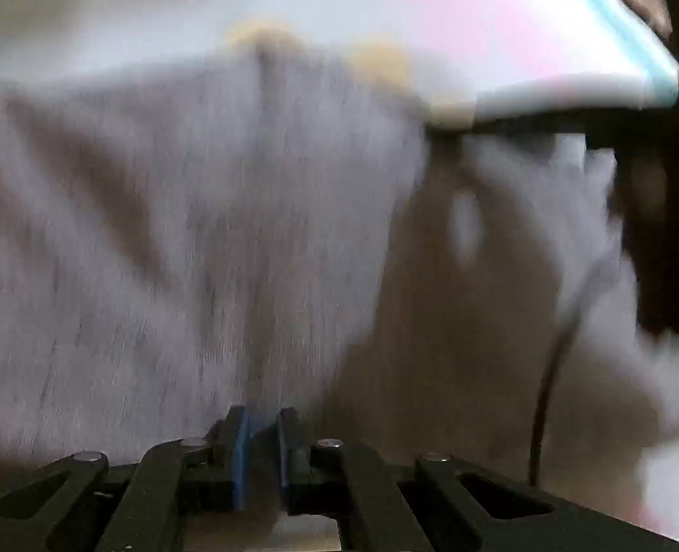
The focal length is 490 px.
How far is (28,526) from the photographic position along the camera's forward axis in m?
0.056

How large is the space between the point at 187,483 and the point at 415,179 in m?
0.178

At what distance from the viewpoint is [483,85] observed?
0.372 metres

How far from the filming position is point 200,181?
0.621 feet

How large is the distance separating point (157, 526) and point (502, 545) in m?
0.054

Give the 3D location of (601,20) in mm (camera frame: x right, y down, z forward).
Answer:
(506, -475, 713)

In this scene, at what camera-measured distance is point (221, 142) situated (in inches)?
7.98

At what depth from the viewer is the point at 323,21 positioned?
1.181 ft

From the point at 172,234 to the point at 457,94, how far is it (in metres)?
0.265

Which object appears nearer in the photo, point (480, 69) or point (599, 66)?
point (480, 69)

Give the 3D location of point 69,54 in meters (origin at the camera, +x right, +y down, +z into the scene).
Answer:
(-0.171, -0.153, 0.261)

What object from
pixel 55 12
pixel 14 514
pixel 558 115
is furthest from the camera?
pixel 55 12

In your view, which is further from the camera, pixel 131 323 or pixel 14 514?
pixel 131 323

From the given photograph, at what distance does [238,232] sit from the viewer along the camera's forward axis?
0.601 feet

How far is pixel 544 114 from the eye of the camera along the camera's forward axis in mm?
207

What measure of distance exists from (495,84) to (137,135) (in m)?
0.310

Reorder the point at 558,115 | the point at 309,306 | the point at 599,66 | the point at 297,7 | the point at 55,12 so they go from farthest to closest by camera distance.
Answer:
the point at 599,66 > the point at 297,7 > the point at 55,12 > the point at 558,115 > the point at 309,306

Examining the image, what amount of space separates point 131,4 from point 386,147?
0.249 meters

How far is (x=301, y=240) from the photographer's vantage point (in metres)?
0.189

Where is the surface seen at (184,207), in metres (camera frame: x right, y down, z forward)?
(-0.060, -0.027, 0.181)

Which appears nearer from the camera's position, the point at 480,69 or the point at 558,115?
the point at 558,115

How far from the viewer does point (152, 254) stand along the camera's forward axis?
0.545ft

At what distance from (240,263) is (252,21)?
0.249 m
